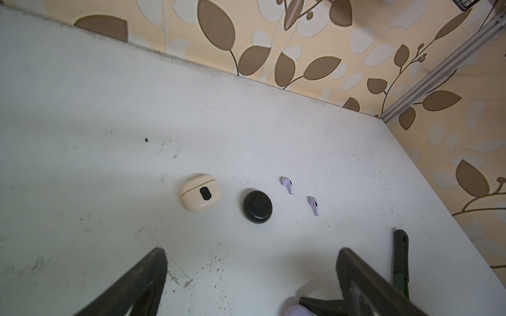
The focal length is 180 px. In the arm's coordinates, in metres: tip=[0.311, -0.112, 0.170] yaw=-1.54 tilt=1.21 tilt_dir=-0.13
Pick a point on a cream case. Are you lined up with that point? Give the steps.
Cream case: pixel (200, 193)
Where the gripper would land if lowered straight down: (197, 293)
Offset right in the picture ≈ -0.021 m
Offset up in the picture ≈ 0.103 m
Picture right, in the arm's axes = (cos(yaw), sin(yaw)) = (cos(-1.54), sin(-1.54)) = (0.031, -1.000)
Picture up, in the arm's axes = (-sin(yaw), cos(yaw)) = (1.000, 0.031)
Move = offset right × picture right + offset up × picture up = -0.021 × (0.031, -1.000) + 0.103 × (1.000, 0.031) = (0.102, 0.024) m
Goal = tip + move = (0.311, -0.112) + (0.102, 0.024) = (0.413, -0.088) m
Length of the move = √(0.102² + 0.024²) = 0.105 m
Lined up (within 0.02 m)? 0.105 ≥ 0.02, so no
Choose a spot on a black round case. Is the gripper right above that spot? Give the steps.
Black round case: pixel (257, 203)
Where the gripper would land if lowered straight down: (197, 293)
Offset right in the picture ≈ 0.067 m
Offset up in the picture ≈ 0.107 m
Picture right, in the arm's axes = (cos(yaw), sin(yaw)) = (cos(-1.54), sin(-1.54)) = (0.031, -1.000)
Picture up, in the arm's axes = (-sin(yaw), cos(yaw)) = (1.000, 0.031)
Move = offset right × picture right + offset up × picture up = 0.067 × (0.031, -1.000) + 0.107 × (1.000, 0.031) = (0.109, -0.064) m
Goal = tip + move = (0.311, -0.112) + (0.109, -0.064) = (0.420, -0.176) m
Length of the move = √(0.109² + (-0.064)²) = 0.126 m
Lined up (within 0.02 m)? 0.126 ≥ 0.02, so no
